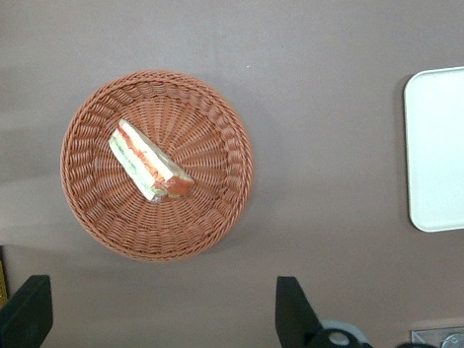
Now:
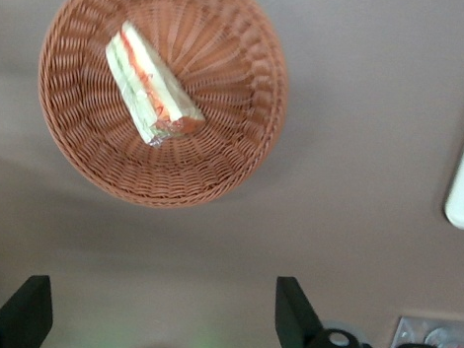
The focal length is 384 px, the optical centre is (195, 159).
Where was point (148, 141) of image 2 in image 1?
[151, 199]
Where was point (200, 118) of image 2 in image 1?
[190, 180]
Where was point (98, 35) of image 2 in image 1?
[101, 134]
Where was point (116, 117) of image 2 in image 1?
[125, 194]
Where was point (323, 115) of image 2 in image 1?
[287, 161]
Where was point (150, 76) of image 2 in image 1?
[145, 152]
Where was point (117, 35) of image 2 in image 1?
[116, 130]
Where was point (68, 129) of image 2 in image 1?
[88, 210]
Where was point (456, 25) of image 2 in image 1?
[365, 75]
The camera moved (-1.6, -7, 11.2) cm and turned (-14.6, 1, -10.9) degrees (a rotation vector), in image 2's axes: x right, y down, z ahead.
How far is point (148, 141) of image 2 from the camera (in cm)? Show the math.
Match in image 1: (151, 199)
Lens distortion: small
Without the rotation = (151, 199) rotated by (14.6, -1, 10.9) degrees = (146, 91)
Shift in y = 91 - 141 = -50 px
Pixels from centre = 91 - 159 = -68 px
Depth = (focal length * move down - pixels from centre * move ahead) / shift = (384 * (-7) - (-68) * 11.2) / (-50) = (-2688 - (-761.6)) / (-50) = -1926.4 / (-50) = 38.5 cm
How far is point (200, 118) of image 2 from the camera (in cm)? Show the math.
Match in image 1: (190, 180)
Lens distortion: small
Without the rotation = (190, 180) rotated by (14.6, -1, 10.9) degrees = (189, 80)
Shift in y = 80 - 118 = -38 px
Pixels from centre = 80 - 159 = -79 px
Depth = (focal length * move down - pixels from centre * move ahead) / shift = (384 * (-7) - (-79) * 11.2) / (-38) = (-2688 - (-884.8)) / (-38) = -1803.2 / (-38) = 47.5 cm
